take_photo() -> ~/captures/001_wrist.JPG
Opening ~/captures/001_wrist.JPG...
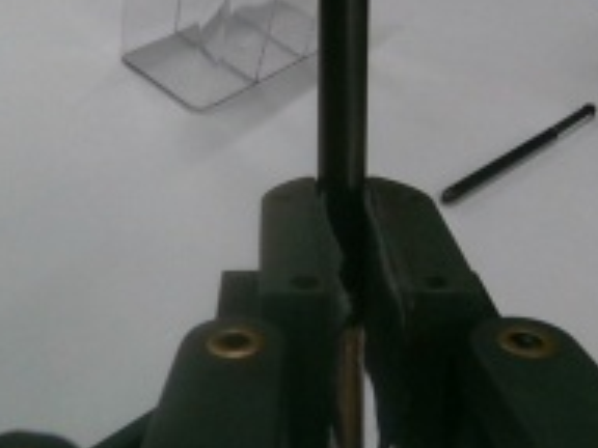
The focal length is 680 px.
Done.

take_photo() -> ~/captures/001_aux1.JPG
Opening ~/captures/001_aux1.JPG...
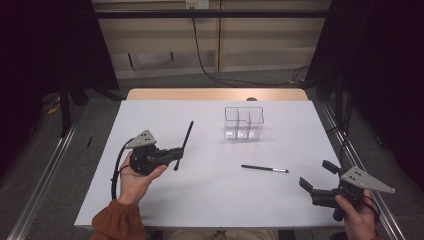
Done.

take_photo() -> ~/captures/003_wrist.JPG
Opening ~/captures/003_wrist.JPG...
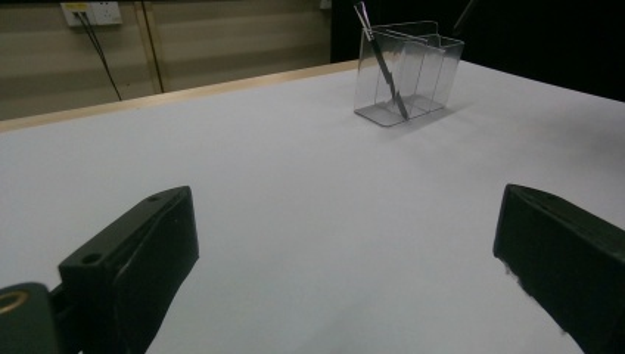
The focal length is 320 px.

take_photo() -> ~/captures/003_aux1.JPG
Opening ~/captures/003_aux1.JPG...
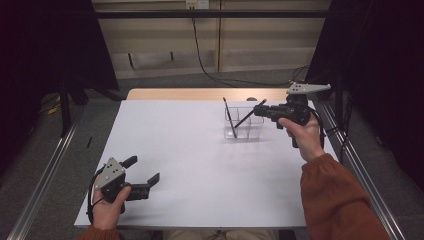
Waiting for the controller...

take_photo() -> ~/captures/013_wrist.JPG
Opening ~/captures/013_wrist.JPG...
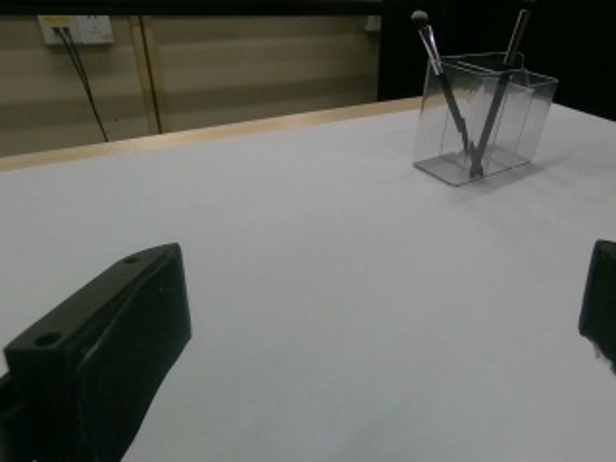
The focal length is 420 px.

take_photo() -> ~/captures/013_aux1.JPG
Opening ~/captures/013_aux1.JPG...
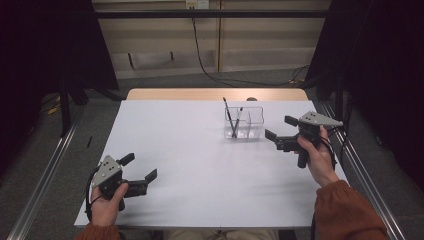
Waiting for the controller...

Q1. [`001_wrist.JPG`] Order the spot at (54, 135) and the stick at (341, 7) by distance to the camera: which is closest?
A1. The stick at (341, 7)

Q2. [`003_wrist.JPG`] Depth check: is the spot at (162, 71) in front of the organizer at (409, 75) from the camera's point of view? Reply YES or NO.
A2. NO

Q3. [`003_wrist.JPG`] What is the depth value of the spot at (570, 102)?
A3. 0.47 m

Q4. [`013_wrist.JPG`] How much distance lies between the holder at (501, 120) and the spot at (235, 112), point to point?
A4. 1.33 m

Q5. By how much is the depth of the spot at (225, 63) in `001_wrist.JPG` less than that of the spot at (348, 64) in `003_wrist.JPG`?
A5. 0.36 m

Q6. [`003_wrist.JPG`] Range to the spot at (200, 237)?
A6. 0.22 m

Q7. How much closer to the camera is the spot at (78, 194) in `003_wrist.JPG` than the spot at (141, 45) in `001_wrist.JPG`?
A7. 0.07 m

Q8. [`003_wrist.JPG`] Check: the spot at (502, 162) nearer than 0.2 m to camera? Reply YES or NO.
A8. NO

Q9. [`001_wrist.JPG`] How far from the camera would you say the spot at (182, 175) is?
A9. 0.29 m

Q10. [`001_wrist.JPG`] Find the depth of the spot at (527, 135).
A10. 0.37 m

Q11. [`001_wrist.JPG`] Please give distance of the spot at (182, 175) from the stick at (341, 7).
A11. 0.21 m

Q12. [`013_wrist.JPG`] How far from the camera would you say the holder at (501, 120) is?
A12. 0.35 m

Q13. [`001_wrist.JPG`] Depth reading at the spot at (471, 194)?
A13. 0.33 m

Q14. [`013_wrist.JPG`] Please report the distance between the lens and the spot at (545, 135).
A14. 0.49 m

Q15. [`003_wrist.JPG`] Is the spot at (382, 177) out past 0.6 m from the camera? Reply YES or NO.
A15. NO

